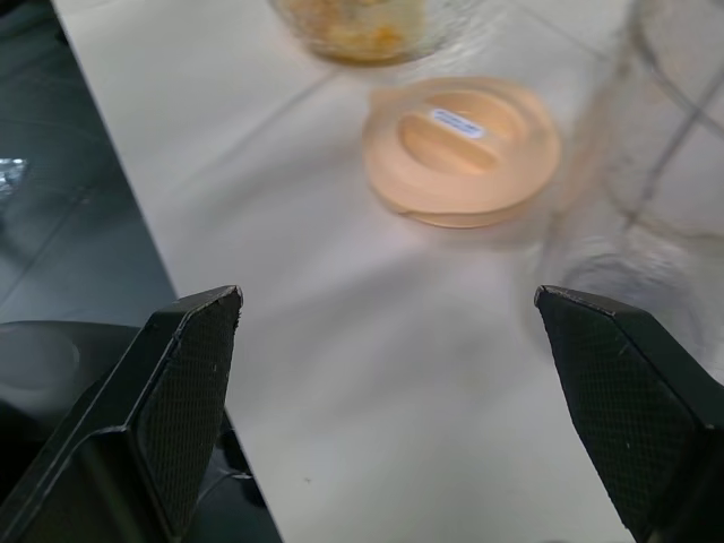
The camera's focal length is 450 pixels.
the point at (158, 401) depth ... 6.1 cm
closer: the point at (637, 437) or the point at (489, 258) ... the point at (637, 437)
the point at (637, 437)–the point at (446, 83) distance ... 29.8 cm
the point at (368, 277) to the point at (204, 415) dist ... 19.8 cm
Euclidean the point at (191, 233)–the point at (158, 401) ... 25.6 cm
